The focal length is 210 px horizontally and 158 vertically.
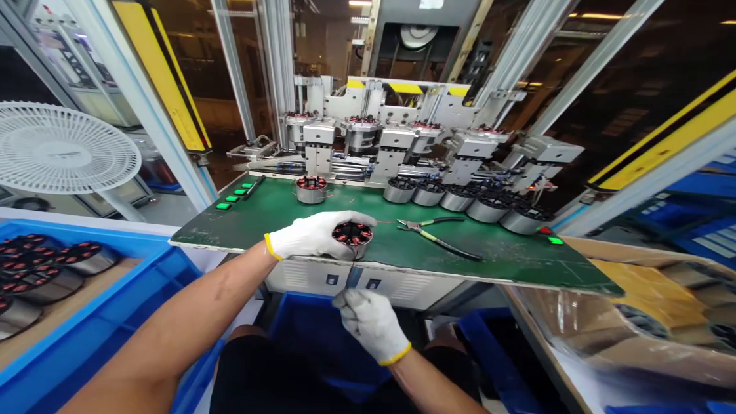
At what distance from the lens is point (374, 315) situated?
29.5cm

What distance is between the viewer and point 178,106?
0.30m

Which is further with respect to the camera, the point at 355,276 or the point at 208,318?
the point at 355,276

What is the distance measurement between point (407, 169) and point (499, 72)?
81.8 cm

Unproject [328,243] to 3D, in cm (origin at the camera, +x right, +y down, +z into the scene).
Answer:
(-5.2, 6.4, 26.3)

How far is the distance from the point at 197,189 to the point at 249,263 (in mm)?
365

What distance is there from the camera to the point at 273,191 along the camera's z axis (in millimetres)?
466

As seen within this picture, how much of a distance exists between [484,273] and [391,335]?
0.18 m

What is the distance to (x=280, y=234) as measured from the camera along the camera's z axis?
26.7 cm

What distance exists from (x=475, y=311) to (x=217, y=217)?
872 mm

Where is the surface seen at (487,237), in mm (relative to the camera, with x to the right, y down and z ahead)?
(226, 78, 438)

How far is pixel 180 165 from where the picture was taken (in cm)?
38.7

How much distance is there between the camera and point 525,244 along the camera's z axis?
1.426 ft

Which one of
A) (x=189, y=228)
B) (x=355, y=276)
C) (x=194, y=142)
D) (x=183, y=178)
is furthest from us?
(x=355, y=276)

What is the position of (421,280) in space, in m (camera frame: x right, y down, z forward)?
(0.174, 0.330, 0.730)

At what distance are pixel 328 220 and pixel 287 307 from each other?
86.2 cm

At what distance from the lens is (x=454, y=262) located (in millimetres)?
356

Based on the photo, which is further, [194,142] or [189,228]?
[194,142]

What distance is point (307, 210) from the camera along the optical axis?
1.460 feet

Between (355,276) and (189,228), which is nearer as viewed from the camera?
(189,228)

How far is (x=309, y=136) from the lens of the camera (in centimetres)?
40.1

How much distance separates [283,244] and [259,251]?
0.109 feet

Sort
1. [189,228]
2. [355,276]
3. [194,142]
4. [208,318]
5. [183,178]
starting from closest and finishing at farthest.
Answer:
1. [208,318]
2. [189,228]
3. [194,142]
4. [183,178]
5. [355,276]
